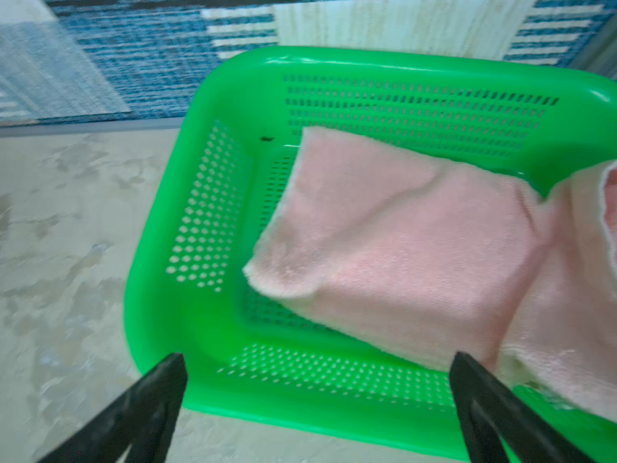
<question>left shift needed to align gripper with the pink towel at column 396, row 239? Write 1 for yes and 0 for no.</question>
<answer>0</answer>
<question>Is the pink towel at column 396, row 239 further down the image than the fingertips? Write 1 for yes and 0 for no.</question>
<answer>0</answer>
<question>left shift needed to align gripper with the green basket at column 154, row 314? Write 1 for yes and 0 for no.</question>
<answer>1</answer>
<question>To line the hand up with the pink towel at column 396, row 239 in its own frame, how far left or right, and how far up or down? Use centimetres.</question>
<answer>7.5 right; 4.3 down</answer>
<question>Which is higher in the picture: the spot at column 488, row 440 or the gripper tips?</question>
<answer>the gripper tips</answer>
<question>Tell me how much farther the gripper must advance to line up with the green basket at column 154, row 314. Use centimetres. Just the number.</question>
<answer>6.8</answer>
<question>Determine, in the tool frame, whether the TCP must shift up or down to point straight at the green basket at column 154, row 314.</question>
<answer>down</answer>
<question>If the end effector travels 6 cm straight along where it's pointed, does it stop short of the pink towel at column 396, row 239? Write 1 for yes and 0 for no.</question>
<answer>1</answer>
